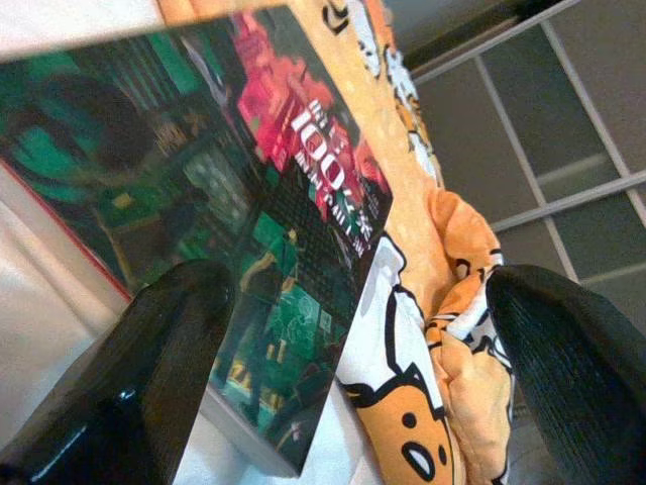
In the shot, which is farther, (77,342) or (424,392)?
(424,392)

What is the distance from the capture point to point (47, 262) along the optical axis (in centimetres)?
9.2

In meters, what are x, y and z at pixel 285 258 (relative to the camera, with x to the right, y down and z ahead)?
(-0.017, 0.007, 0.166)

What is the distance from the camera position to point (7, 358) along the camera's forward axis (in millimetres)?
79

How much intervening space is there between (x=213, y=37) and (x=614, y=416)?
0.18 metres

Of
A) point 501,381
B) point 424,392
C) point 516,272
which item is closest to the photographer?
point 516,272

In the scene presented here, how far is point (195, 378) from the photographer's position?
8.0 cm

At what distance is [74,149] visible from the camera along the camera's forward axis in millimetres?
101

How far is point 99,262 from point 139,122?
48 millimetres

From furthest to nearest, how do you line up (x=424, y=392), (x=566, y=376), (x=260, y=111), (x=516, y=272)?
(x=424, y=392) > (x=260, y=111) > (x=516, y=272) > (x=566, y=376)

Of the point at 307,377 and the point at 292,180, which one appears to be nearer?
the point at 307,377

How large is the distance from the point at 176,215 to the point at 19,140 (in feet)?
0.14

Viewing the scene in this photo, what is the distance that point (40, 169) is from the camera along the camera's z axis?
0.09 metres

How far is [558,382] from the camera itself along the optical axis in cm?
7.3

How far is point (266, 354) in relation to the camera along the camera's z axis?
5.45 inches

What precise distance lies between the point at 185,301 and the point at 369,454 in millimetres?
178

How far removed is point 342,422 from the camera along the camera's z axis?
0.20 meters

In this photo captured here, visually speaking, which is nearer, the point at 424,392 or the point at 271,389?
the point at 271,389

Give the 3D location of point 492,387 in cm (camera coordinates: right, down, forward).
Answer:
(12.4, 10.9, 30.5)

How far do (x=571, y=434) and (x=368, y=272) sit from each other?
0.17 meters

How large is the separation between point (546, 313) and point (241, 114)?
0.14 meters

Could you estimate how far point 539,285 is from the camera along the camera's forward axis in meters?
0.08

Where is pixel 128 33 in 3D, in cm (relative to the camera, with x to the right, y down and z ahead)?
(-6.6, -6.9, 13.4)
